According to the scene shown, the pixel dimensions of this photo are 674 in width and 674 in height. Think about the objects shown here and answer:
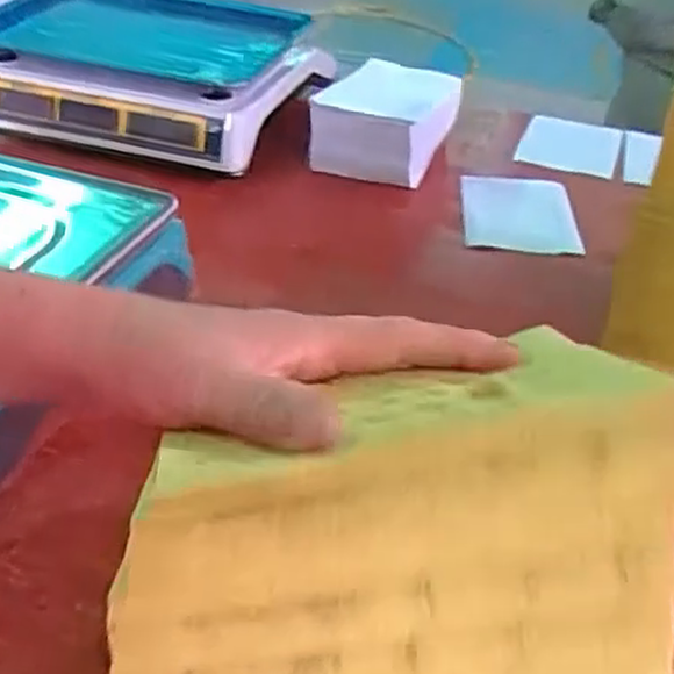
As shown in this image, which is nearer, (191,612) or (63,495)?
(191,612)

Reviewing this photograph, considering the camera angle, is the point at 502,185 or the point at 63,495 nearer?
the point at 63,495

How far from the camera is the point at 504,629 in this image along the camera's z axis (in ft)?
0.83

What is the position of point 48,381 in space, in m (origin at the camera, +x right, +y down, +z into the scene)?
(-0.107, 0.016, 0.326)

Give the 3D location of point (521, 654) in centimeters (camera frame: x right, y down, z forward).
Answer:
(5.3, 9.0, 25.4)

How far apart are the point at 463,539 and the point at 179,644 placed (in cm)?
8.4

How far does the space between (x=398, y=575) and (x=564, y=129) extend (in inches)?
35.09

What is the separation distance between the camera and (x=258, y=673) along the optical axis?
25.3 centimetres

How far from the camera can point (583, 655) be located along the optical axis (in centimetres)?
25.6

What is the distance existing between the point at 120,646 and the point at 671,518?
0.16 metres

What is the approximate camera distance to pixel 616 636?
0.835 ft

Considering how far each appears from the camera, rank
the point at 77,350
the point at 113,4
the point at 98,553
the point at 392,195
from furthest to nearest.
1. the point at 113,4
2. the point at 392,195
3. the point at 98,553
4. the point at 77,350

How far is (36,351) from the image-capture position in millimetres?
325

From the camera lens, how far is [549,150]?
104.1cm

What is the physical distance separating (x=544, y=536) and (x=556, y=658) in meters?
0.04

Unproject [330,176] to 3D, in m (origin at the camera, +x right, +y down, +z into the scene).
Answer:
(-0.007, -0.169, 0.904)

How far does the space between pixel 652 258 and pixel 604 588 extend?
0.44 m

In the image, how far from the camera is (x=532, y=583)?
0.25 m

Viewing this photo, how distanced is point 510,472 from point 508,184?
0.73 m

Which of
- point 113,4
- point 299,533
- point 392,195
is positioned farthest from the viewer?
point 113,4

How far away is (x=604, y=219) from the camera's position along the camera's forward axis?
0.93 m

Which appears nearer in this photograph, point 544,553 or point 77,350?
point 544,553

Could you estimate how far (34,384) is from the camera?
1.086ft
